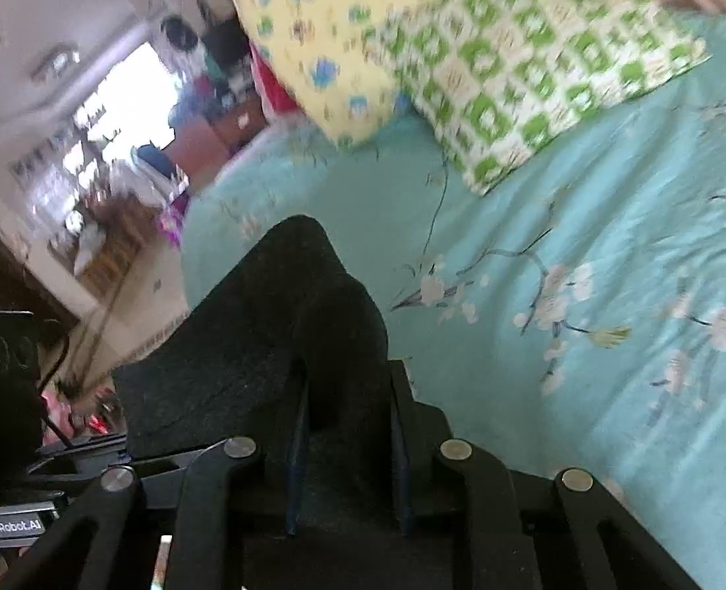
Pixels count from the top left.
Is the point at (x=241, y=80) in front of the point at (x=411, y=196), as seen from the camera?
No
Distance between the point at (x=193, y=330) and the point at (x=411, y=196) please
Round it.
I get 0.3 m.
Distance of the point at (x=89, y=318) from the lens? Round it.
Depth: 3.6 m.
